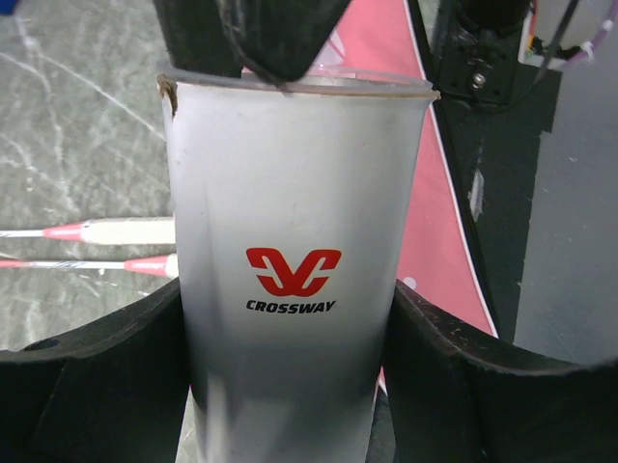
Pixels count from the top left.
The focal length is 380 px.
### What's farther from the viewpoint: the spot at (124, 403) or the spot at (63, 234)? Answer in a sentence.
Depth comparison of the spot at (124, 403) and the spot at (63, 234): the farther is the spot at (63, 234).

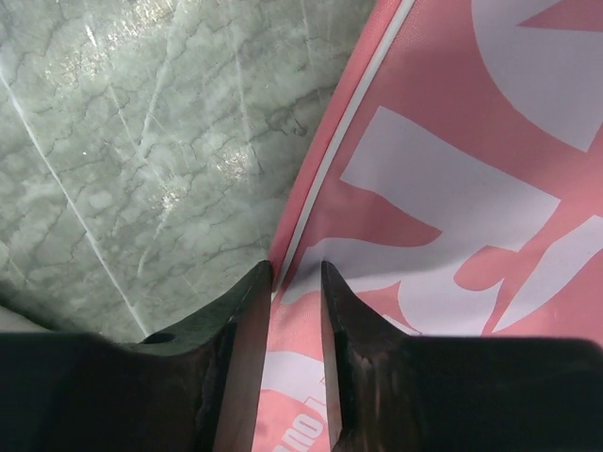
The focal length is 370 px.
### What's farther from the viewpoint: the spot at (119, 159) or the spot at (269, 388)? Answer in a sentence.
Depth comparison of the spot at (119, 159) and the spot at (269, 388): the farther is the spot at (269, 388).

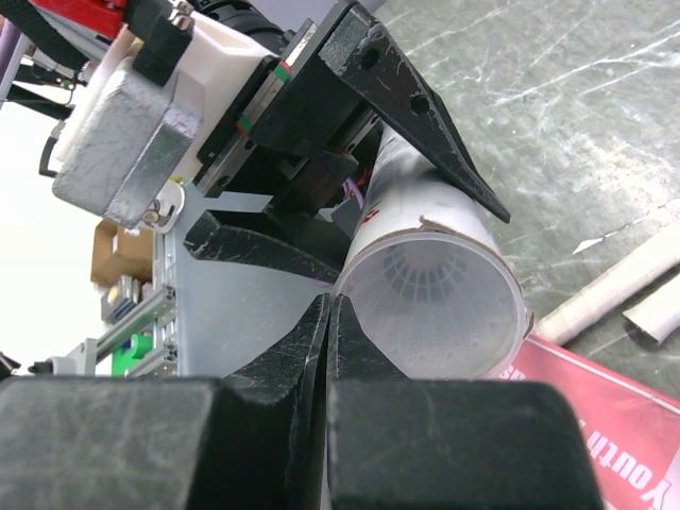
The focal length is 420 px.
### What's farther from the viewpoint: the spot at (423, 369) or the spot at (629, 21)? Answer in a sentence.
Depth comparison of the spot at (423, 369) and the spot at (629, 21): the farther is the spot at (629, 21).

